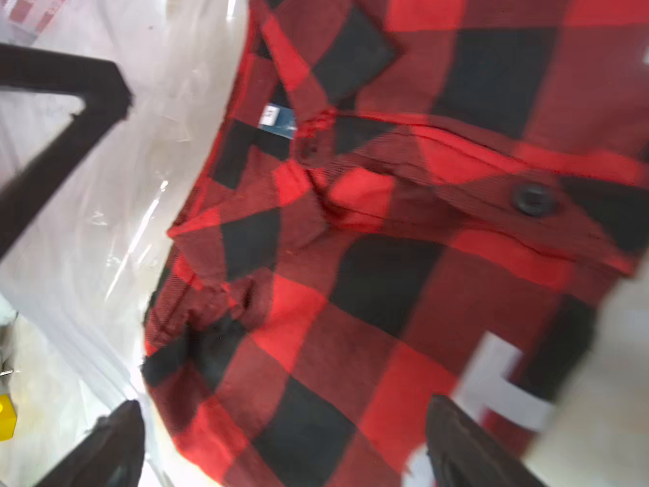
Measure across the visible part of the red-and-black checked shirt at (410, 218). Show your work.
Physical size ≈ 20.4 cm
Opposite edges: (211, 151), (611, 286)
Size in the image = √((611 - 211)² + (286 - 151)²) = 422 px
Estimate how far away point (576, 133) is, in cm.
12.2
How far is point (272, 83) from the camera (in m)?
0.202
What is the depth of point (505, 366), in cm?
12.4
